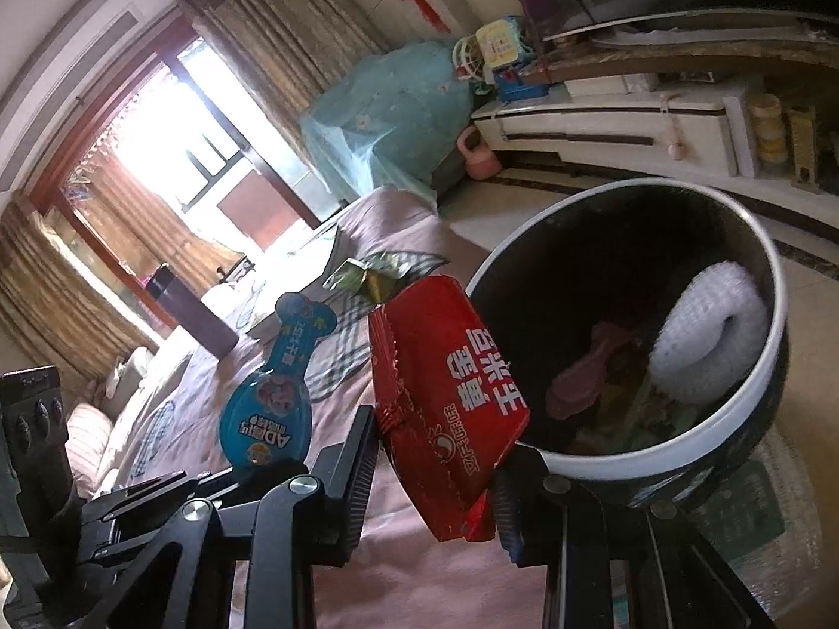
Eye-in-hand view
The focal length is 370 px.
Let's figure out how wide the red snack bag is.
1.5 inches.
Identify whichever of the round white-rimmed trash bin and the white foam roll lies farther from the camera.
The round white-rimmed trash bin.
